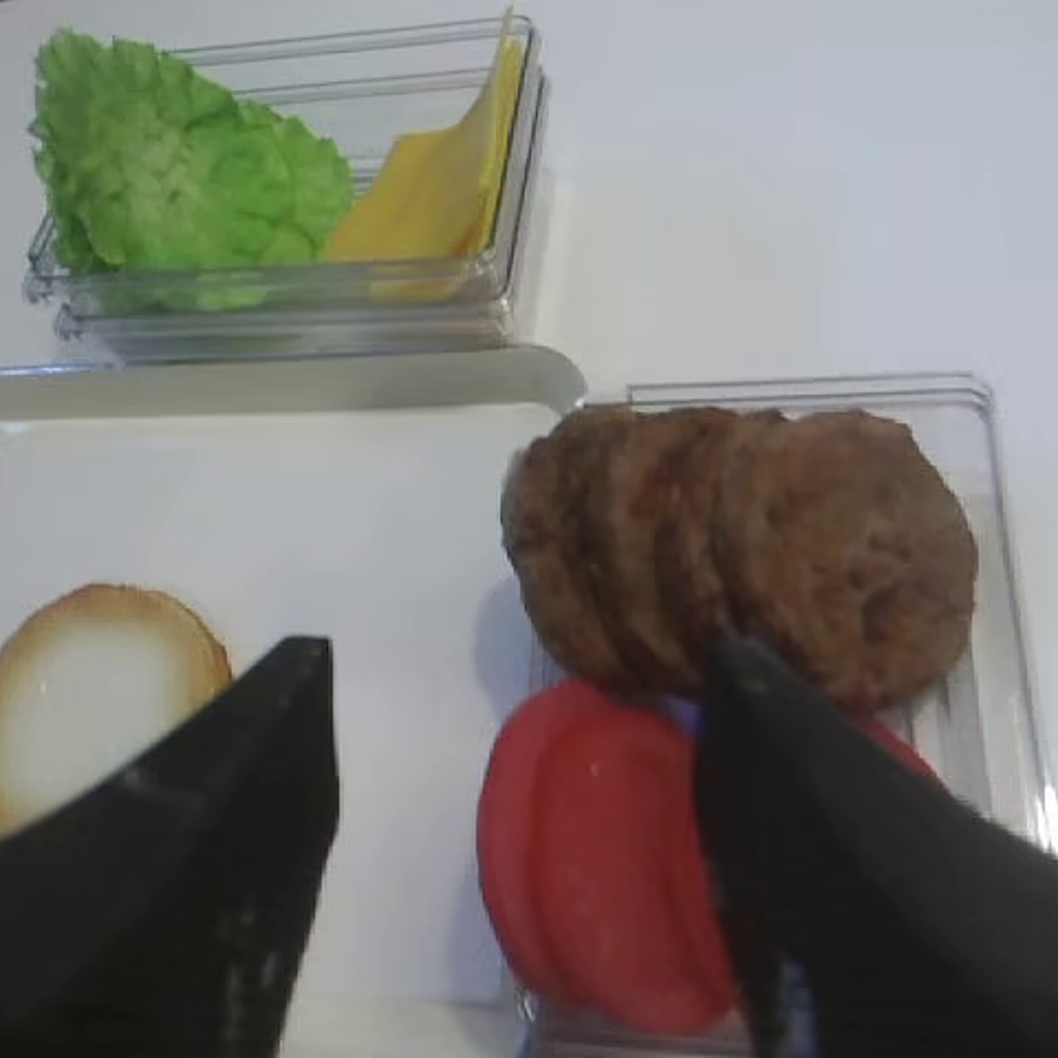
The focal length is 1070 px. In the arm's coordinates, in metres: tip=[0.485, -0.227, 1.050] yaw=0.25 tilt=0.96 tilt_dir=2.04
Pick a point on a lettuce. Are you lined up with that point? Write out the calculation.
Lettuce: at (173, 179)
Going straight down, the gripper lands at: (749, 983)
Error right in the image ≈ -0.200 m
Error up in the image ≈ 0.313 m
Image right, in the arm's axes = (cos(yaw), sin(yaw)) = (cos(0.25), sin(0.25)) = (0.969, 0.247)
Image up, in the arm's axes = (-sin(yaw), cos(yaw)) = (-0.247, 0.969)
Move = error right * image right + error up * image up = -0.200 * (0.969, 0.247) + 0.313 * (-0.247, 0.969) = (-0.271, 0.254) m
Target = tip + move = (0.485, -0.227) + (-0.271, 0.254) = (0.214, 0.027) m
Length of the move = sqrt((-0.271)^2 + 0.254^2) = 0.371 m
Lined up (within 0.02 m)? 0.371 >= 0.02, so no
